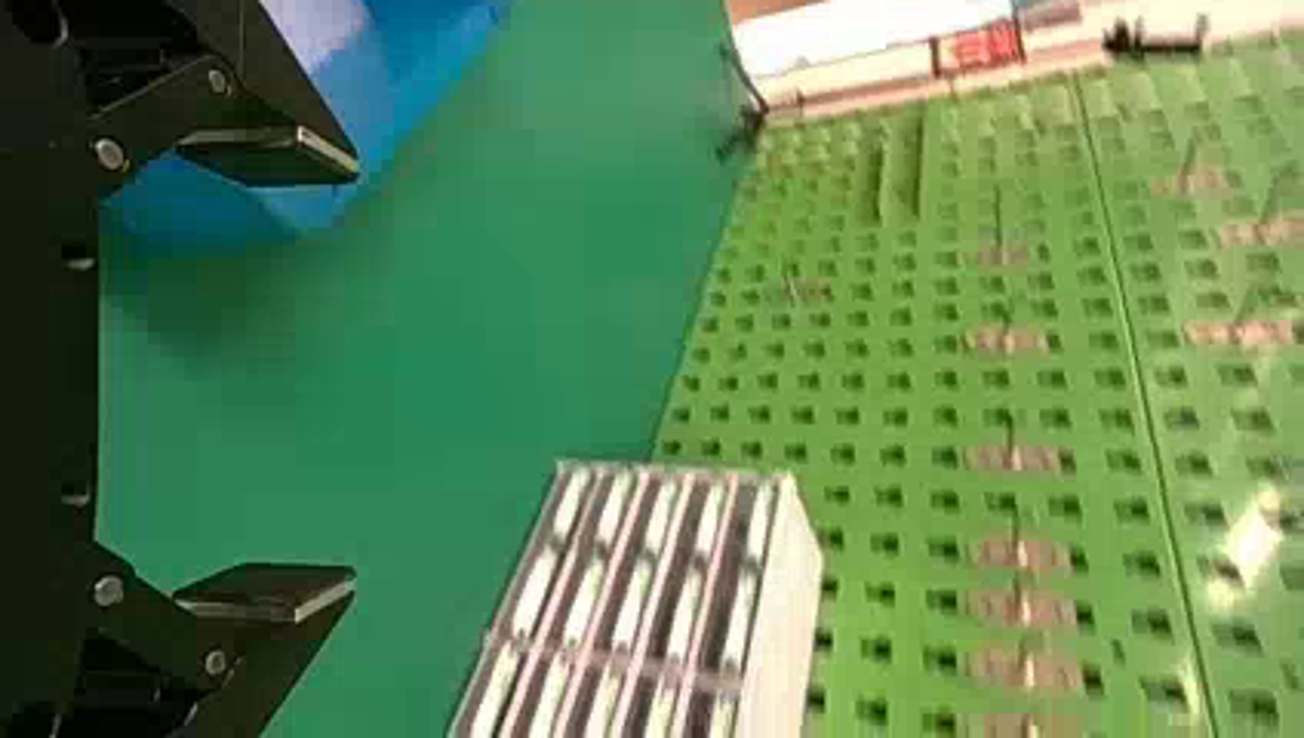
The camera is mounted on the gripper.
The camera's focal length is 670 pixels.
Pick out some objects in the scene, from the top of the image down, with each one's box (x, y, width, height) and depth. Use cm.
1. blue plastic bin: [108, 0, 396, 255], 35.6 cm
2. green perforated board: [658, 37, 646, 698], 76.1 cm

